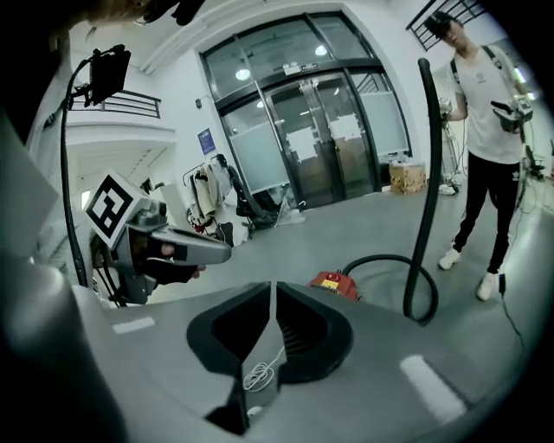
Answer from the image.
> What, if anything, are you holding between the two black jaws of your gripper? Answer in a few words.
Nothing, as far as visible.
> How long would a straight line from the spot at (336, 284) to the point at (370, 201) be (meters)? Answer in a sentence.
The distance is about 2.18 m.
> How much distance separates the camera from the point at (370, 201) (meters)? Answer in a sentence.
That's 2.00 m.
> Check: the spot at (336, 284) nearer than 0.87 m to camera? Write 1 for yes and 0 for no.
1
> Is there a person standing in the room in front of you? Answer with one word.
Yes
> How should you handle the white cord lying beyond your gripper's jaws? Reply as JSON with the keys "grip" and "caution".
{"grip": "pinch the coiled part gently between the jaws", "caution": "lift slowly so it doesn't snag or pull tight"}
